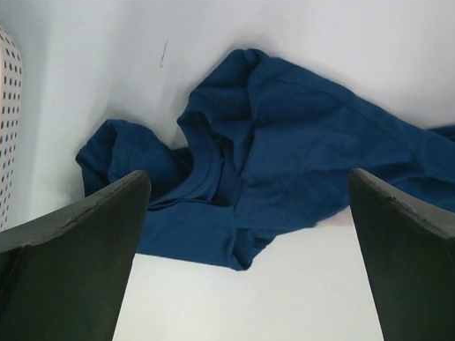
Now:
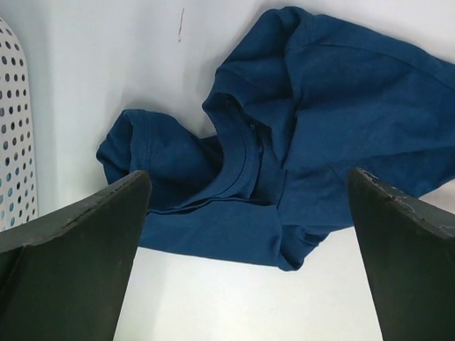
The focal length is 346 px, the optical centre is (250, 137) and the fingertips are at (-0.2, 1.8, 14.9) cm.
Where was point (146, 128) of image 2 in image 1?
[128, 136]
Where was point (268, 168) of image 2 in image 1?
[228, 177]
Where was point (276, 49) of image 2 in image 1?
[240, 80]
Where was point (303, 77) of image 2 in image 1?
[260, 104]
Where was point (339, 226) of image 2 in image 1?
[283, 230]
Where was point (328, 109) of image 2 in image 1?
[279, 130]
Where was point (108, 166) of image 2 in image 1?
[86, 169]
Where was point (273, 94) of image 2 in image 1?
[236, 116]
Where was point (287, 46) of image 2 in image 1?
[249, 78]
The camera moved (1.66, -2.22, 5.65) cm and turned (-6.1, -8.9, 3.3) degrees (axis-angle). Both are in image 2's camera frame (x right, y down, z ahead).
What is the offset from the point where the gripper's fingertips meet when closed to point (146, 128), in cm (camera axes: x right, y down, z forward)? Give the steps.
Match in image 1: (128, 136)
Lens distortion: small
Corrected for the turn = (128, 136) rotated by (6.1, 8.9, -3.3) degrees = (184, 105)
Parallax in x = 184 - 146 = 38 px
Pixels from centre = 184 - 250 = -66 px
Depth = (focal length * move right - pixels from centre * move ahead) / parallax = (346 * 1.66 - (-66) * 5.65) / 38 = (574.36 - (-372.9)) / 38 = 947.26 / 38 = 24.9 cm
Right of the camera = (x - centre x) * depth / focal length = (146 - 250) * 24.9 / 346 = -7.5 cm
Down from the camera = (y - centre y) * depth / focal length = (128 - 137) * 24.9 / 346 = -0.6 cm
Offset = (right, down, depth) - fingertips = (-7.5, -0.6, 24.9) - (-0.2, 1.8, 14.9) = (-7.3, -2.4, 10.0) cm
Between the fingers? no
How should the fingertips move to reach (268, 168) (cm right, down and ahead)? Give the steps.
Match in image 1: (228, 177)
Lens distortion: small
Corrected for the turn = (228, 177) rotated by (6.1, 8.9, -3.3) degrees = (283, 140)
Parallax in y = 140 - 168 = -28 px
Pixels from centre = 140 - 137 = 3 px
Depth = (focal length * move down - pixels from centre * move ahead) / parallax = (346 * (-2.22) - 3 * 5.65) / (-28) = (-768.12 - 16.95) / (-28) = -785.07 / (-28) = 28.0 cm
Right of the camera = (x - centre x) * depth / focal length = (268 - 250) * 28.0 / 346 = 1.5 cm
Down from the camera = (y - centre y) * depth / focal length = (168 - 137) * 28.0 / 346 = 2.5 cm
Offset = (right, down, depth) - fingertips = (1.5, 2.5, 28.0) - (-0.2, 1.8, 14.9) = (1.7, 0.7, 13.1) cm
Between the fingers? no
